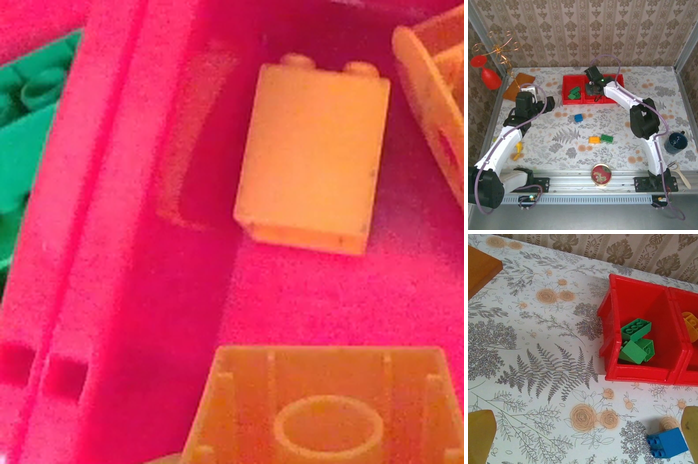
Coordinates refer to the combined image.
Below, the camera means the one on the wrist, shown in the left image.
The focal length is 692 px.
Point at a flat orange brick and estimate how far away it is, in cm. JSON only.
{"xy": [313, 156], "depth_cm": 16.0}
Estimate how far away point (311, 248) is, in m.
0.183
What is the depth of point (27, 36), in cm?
20.7
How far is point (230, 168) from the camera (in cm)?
16.1
